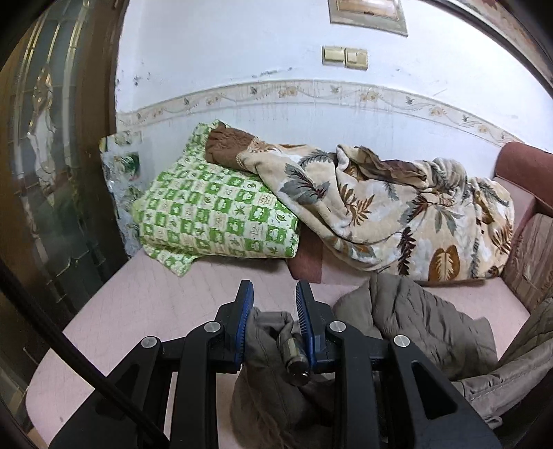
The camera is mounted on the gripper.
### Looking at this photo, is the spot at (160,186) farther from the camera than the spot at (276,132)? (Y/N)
N.

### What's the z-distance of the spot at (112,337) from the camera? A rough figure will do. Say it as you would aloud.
Thirteen inches.

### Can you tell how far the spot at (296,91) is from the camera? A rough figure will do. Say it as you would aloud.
Twenty-six inches.

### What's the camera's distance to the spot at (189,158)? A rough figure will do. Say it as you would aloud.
Twenty-six inches.

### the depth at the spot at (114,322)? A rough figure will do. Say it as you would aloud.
Fifteen inches.

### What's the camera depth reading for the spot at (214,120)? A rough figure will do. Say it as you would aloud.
Thirty inches.

